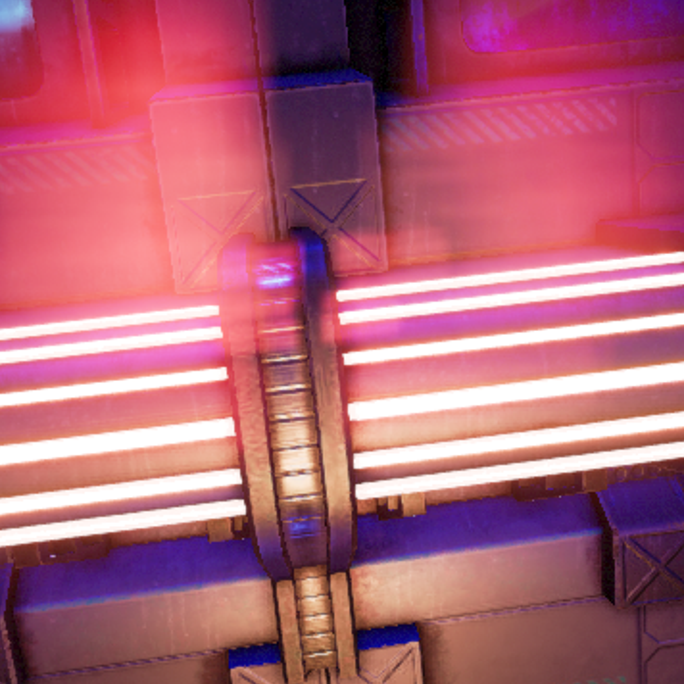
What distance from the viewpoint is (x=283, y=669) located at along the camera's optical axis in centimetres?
270

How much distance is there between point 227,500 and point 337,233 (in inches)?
43.3

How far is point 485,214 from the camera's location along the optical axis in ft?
8.60

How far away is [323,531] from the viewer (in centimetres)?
201

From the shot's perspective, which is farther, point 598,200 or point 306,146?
point 598,200

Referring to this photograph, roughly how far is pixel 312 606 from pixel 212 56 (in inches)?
97.1

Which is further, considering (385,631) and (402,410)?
(385,631)

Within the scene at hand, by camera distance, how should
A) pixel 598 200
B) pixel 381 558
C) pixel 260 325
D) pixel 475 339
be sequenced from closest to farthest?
pixel 260 325 < pixel 475 339 < pixel 598 200 < pixel 381 558

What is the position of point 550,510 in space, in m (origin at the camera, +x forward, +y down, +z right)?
(3.08, 0.80, 1.00)

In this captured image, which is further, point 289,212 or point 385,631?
point 385,631

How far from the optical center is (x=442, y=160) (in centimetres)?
255

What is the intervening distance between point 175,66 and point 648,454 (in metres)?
2.48

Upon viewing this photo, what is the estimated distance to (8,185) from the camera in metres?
2.37

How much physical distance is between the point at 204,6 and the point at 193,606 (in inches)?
108

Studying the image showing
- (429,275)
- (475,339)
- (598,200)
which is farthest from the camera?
(598,200)

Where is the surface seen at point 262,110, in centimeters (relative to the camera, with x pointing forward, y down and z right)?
(229, -89, -31)

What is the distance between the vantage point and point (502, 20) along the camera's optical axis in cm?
311

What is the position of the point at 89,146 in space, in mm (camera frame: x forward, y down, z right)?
(2368, -786, -1016)

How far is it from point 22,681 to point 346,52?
3230 mm

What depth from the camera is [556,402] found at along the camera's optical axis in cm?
193

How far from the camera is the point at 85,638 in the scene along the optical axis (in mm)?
2856

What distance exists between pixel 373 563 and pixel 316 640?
1.38 ft

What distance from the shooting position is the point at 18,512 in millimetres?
1845
